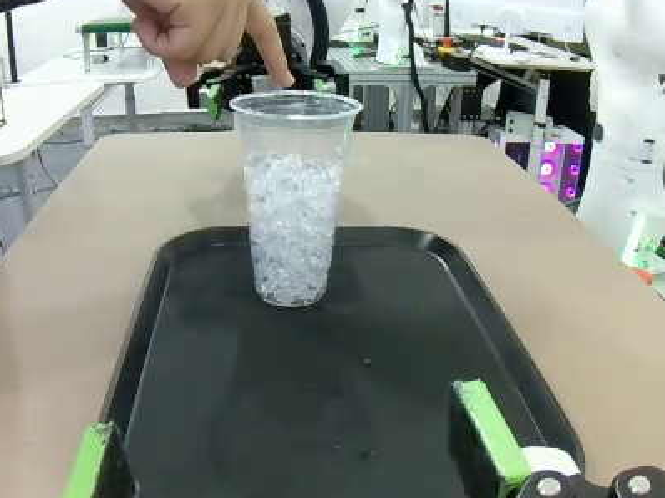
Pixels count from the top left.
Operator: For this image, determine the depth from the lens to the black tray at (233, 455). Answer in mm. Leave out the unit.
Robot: 318
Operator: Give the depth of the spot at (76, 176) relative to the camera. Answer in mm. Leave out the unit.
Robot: 685
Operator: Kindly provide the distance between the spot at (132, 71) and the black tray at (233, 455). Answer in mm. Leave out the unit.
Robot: 2228
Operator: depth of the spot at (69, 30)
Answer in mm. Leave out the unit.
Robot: 3195
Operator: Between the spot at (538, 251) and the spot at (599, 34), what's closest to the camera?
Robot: spot at (538, 251)
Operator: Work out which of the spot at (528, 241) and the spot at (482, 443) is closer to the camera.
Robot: spot at (482, 443)
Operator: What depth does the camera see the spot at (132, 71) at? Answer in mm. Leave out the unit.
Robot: 2251
